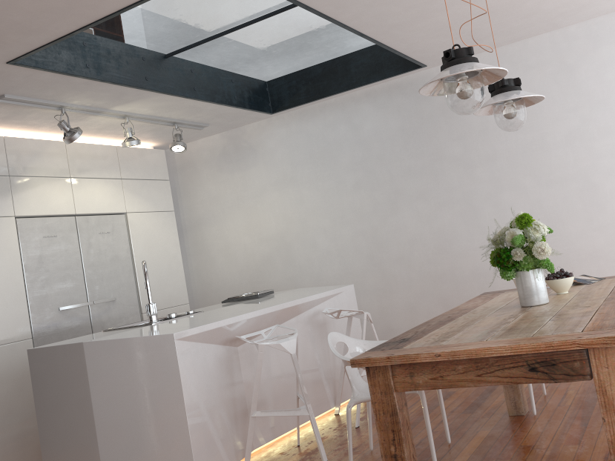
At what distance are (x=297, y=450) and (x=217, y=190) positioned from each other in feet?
10.3

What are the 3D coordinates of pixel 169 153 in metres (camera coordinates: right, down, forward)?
(-1.43, -0.80, 6.81)

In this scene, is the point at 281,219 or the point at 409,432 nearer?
the point at 409,432

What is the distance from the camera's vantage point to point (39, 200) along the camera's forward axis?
5163 mm

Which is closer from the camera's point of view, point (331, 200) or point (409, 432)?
point (409, 432)

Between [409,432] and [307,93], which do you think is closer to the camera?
[409,432]

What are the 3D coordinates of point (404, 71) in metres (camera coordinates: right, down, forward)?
(0.80, -1.31, 5.34)

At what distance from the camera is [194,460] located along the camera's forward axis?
341cm

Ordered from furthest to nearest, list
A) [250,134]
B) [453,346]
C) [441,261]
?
[250,134]
[441,261]
[453,346]

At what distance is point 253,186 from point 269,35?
1809 mm

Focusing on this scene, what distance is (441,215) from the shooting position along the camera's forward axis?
212 inches

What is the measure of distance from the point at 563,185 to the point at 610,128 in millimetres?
524

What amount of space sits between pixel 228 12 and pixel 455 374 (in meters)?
2.94

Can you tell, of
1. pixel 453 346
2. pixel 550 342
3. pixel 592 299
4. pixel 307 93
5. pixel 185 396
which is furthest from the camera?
pixel 307 93

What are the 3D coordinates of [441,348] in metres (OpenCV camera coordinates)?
(0.48, 0.42, 2.34)

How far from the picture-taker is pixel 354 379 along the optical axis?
3569mm

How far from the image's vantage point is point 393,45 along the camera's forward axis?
458 cm

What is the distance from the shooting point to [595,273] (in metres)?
4.83

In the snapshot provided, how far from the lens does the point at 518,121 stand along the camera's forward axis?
133 inches

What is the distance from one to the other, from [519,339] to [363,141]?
12.0 ft

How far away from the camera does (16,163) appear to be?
16.5 ft

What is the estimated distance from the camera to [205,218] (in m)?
6.62

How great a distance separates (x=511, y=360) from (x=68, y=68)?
316 centimetres
